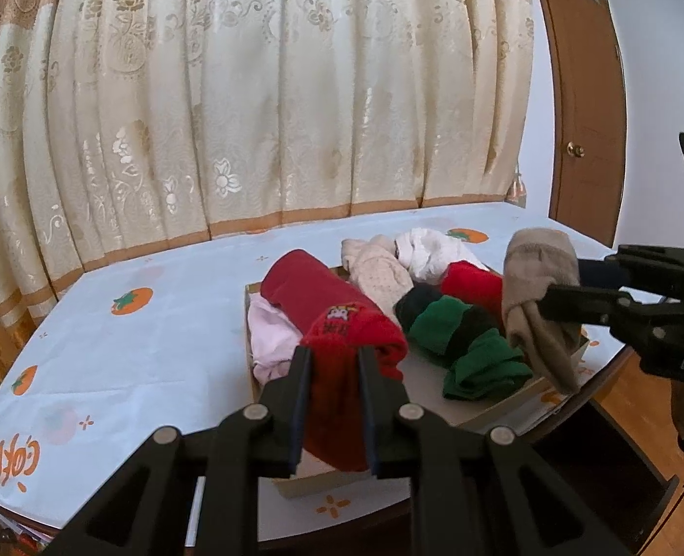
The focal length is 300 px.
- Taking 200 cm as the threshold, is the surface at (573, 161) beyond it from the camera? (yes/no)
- No
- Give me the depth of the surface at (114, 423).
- ~19.1 cm
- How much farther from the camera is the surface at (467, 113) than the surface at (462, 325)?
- ~37.0 cm
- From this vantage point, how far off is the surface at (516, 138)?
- ~68.4 cm
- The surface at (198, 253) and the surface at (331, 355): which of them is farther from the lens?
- The surface at (198, 253)
